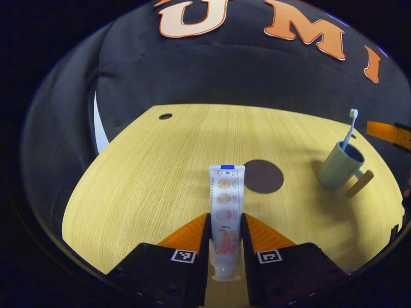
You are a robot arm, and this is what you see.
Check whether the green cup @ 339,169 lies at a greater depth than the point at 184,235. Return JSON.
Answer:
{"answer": true}
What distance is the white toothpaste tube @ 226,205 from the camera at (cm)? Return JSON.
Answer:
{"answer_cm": 13}
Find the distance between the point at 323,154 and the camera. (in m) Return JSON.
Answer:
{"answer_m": 0.28}
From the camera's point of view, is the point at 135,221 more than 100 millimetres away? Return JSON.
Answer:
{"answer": true}
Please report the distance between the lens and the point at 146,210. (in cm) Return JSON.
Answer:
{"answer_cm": 20}
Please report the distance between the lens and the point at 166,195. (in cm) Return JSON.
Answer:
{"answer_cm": 23}
